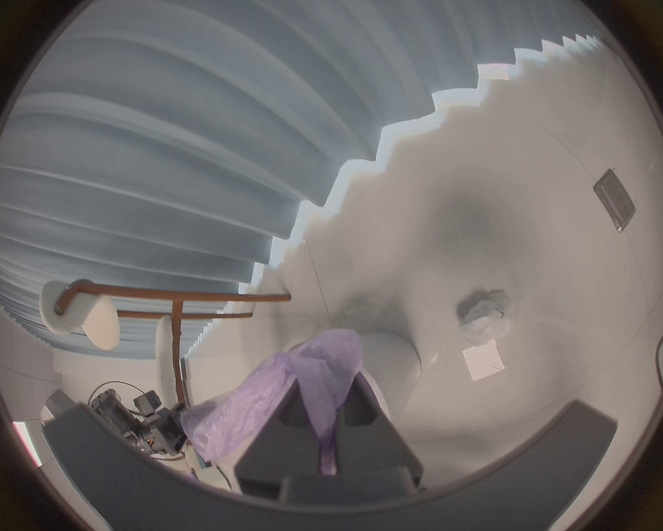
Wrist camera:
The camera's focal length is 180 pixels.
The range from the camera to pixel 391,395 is twenty-one centimetres.
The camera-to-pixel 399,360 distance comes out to twenty-nine centimetres.
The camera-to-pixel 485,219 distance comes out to thirty centimetres.
